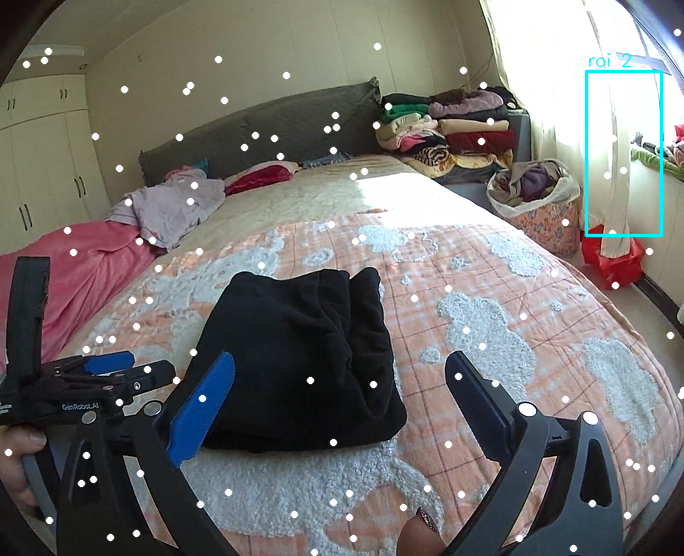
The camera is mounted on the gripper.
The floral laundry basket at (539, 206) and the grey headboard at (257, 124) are 198.6 centimeters apart.
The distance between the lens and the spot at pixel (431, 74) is 171.8 centimeters.
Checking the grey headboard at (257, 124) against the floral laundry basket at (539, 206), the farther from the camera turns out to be the grey headboard.
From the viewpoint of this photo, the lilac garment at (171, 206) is 94.0 centimeters away.
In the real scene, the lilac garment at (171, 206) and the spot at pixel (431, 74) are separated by 231.5 centimeters, point to point.
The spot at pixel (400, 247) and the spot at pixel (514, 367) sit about 30.1 centimeters from each other.
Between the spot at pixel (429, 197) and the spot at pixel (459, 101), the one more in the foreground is the spot at pixel (429, 197).
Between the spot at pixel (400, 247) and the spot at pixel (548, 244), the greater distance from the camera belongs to the spot at pixel (548, 244).
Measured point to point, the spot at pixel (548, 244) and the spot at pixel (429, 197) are 89.8 centimeters apart.
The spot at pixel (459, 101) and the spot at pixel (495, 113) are 25.5 centimeters apart.
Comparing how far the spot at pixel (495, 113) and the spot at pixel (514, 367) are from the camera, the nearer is the spot at pixel (514, 367).
